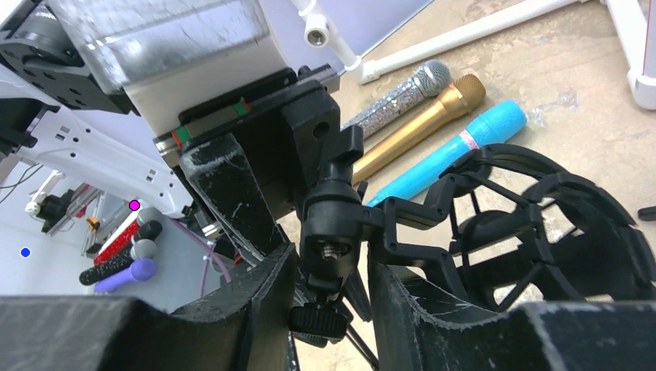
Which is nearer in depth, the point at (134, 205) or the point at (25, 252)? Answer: Looks like the point at (134, 205).
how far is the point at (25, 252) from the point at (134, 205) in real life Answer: Around 0.723 m.
